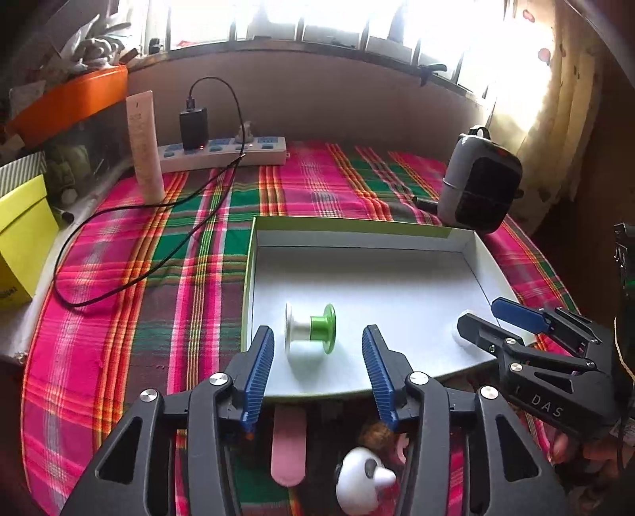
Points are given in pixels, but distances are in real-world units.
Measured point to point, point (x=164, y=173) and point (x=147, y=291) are 25 cm apart.
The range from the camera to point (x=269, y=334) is 11 cm.
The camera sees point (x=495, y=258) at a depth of 28 cm.
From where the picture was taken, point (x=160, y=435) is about 5 cm away.
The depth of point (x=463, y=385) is 13 cm.
